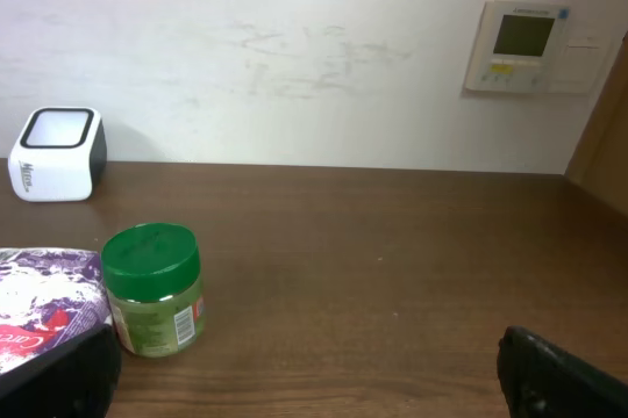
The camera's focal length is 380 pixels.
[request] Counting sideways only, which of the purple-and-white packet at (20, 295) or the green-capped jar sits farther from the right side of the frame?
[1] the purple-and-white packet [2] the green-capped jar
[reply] [1]
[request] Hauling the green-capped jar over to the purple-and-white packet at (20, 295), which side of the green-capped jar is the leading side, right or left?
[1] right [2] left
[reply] [2]
